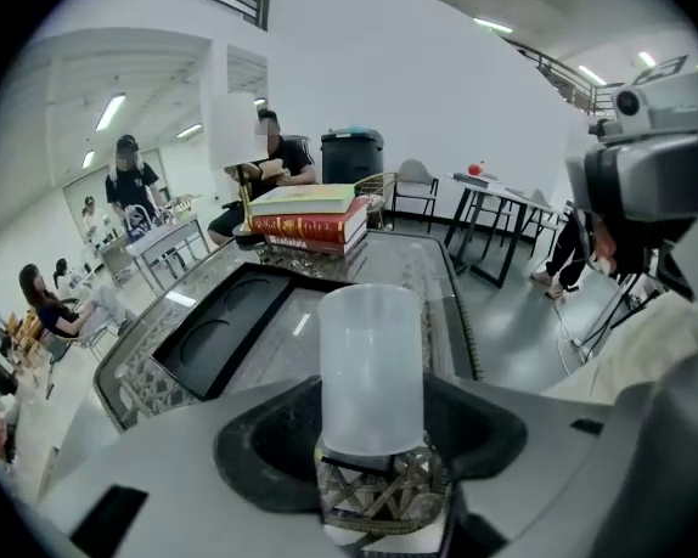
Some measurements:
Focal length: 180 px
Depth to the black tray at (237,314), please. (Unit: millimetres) Around 246 mm
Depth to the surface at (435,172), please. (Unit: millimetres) Around 1936 mm
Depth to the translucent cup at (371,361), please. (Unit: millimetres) Around 76 mm
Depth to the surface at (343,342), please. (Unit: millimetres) Around 84 mm
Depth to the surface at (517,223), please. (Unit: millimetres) Around 958 mm
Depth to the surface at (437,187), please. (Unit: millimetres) Around 1891 mm
